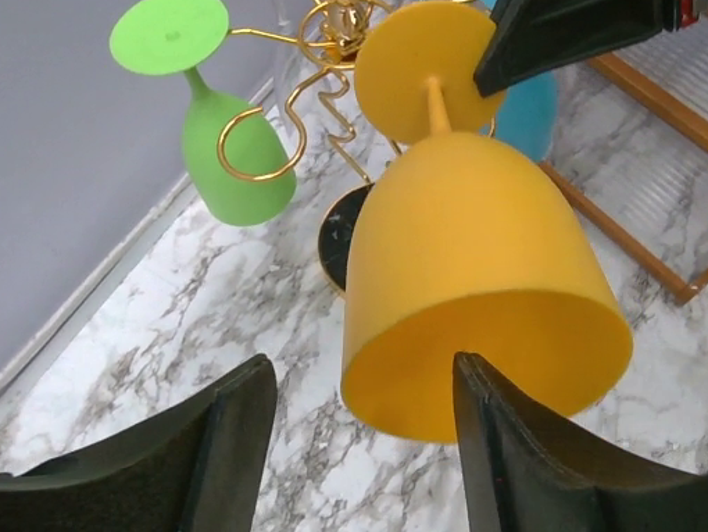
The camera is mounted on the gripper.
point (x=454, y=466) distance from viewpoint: 0.503 metres
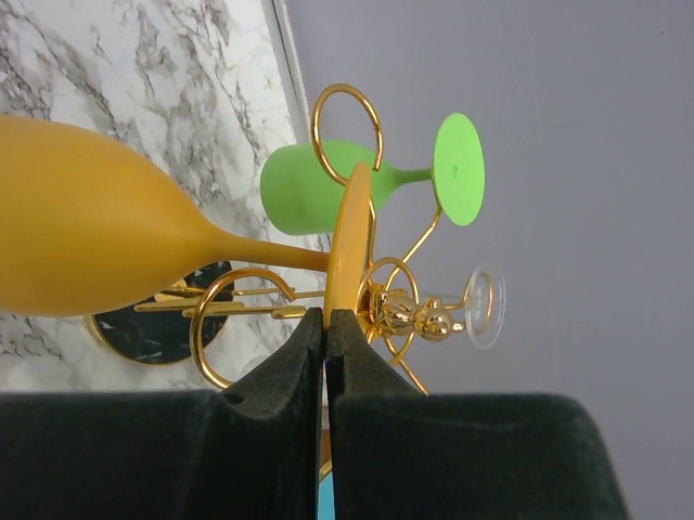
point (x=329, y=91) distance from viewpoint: 0.200 metres
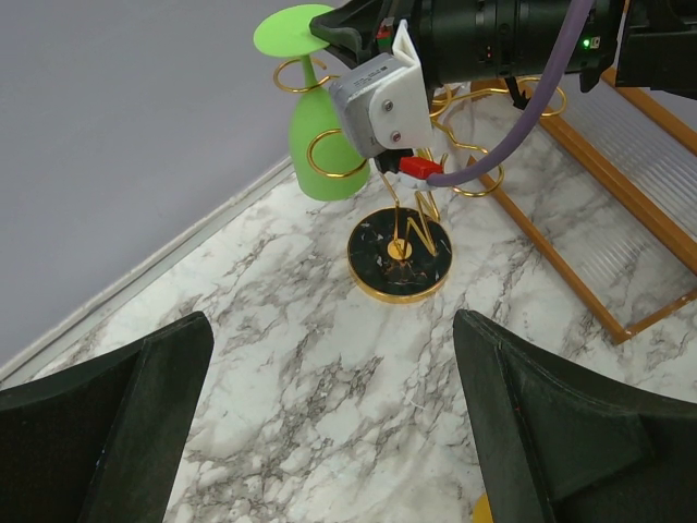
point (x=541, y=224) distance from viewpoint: 0.662 metres
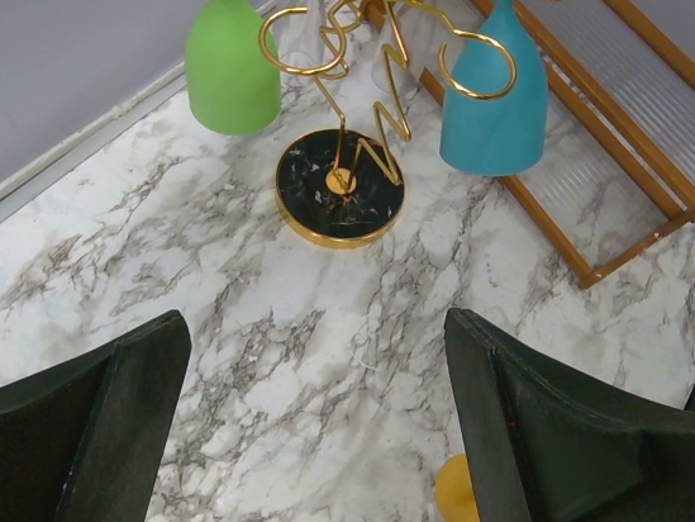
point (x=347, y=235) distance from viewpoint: 0.558 metres
